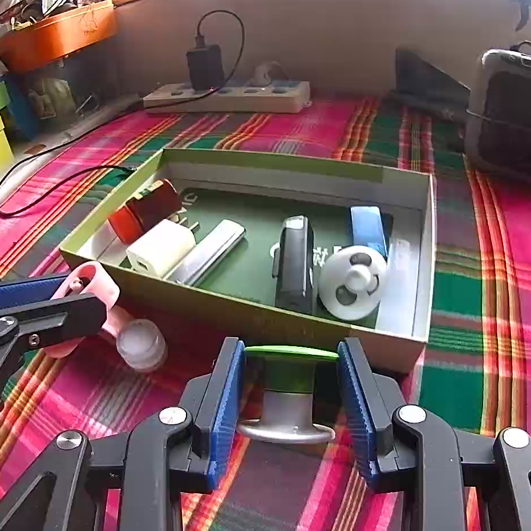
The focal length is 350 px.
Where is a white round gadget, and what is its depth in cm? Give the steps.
Pixel: (351, 277)
Edge pixels: (320, 275), (381, 290)
Span in the image = √((381 - 320)² + (290 - 275)²) = 63 px
Real span ≈ 3.7 cm
Depth = focal length · real span / span in the image = 350 · 3.7 / 63 = 20.6 cm
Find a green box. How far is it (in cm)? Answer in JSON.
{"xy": [405, 195], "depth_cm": 26.2}
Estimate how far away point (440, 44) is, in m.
0.39
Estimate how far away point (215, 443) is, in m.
0.07
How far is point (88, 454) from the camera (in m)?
0.06
